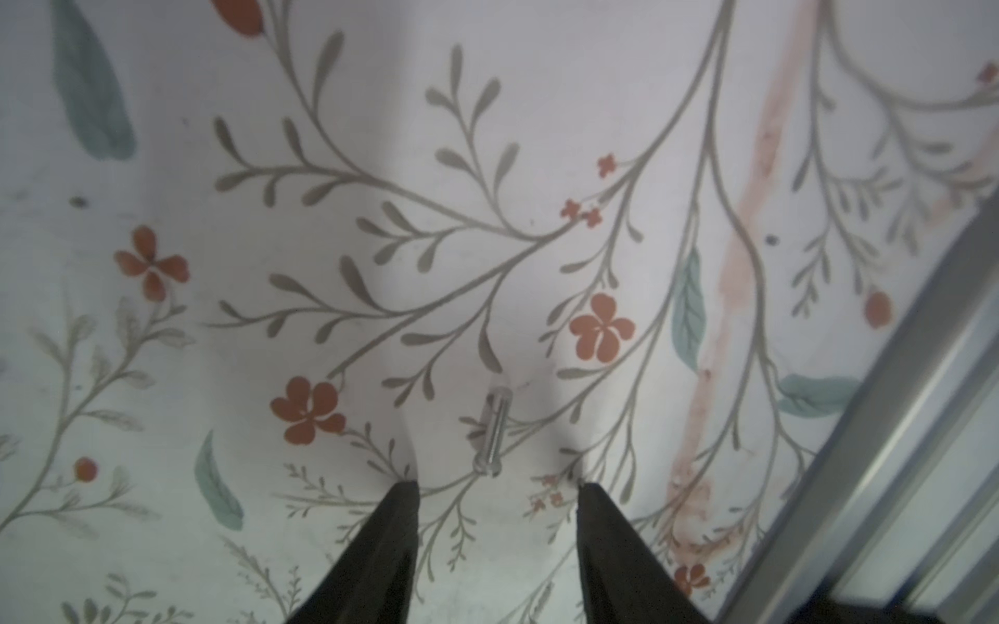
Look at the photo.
from the fingertips, is the screw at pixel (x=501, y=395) under 5 cm away
Write 1 for yes and 0 for no.
1
